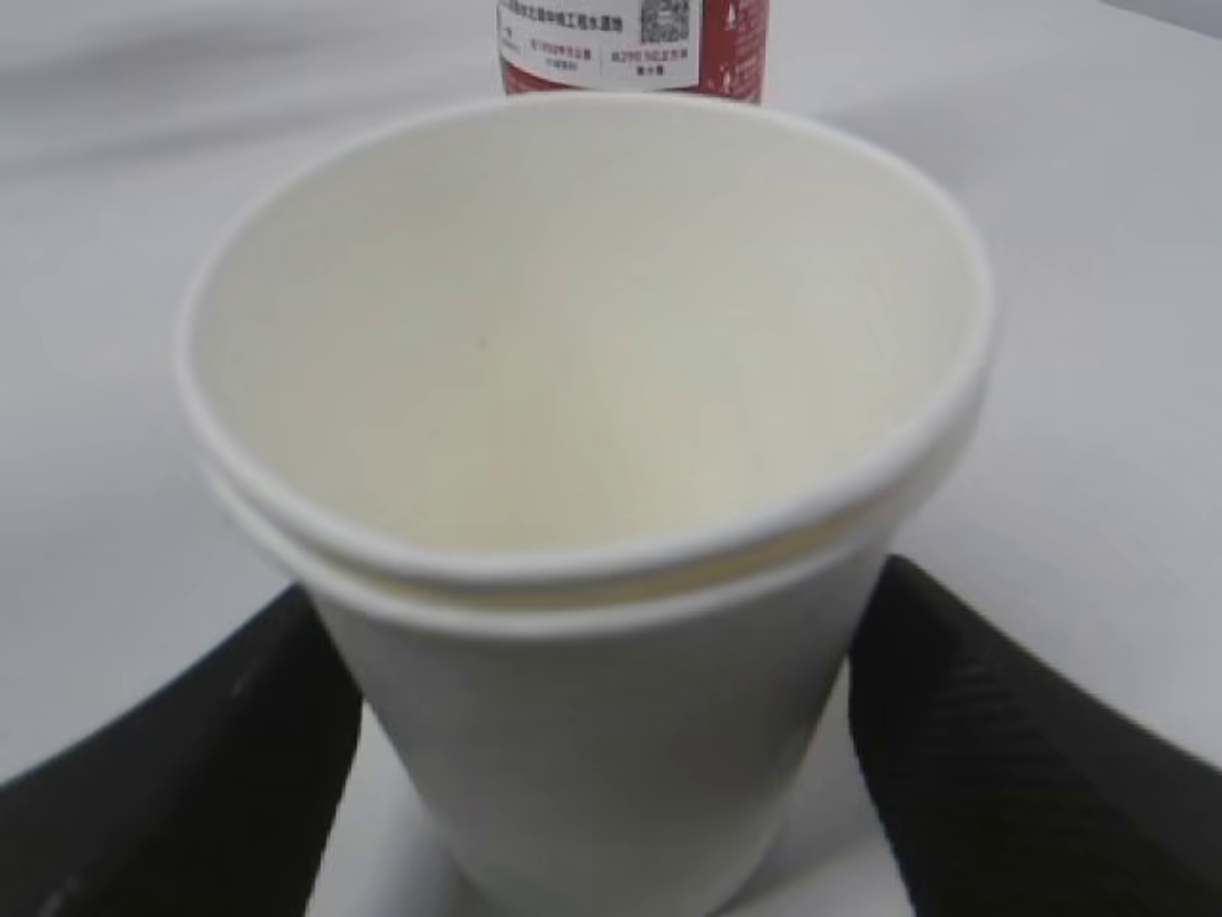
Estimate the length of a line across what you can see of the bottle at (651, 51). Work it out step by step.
True span ~ 6.4 cm
Endpoints: (501, 51), (764, 51)
Apparent span = 764 - 501 = 263 px
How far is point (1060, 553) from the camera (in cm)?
16.4
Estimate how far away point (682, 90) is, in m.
0.22
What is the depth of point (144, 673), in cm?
15.0
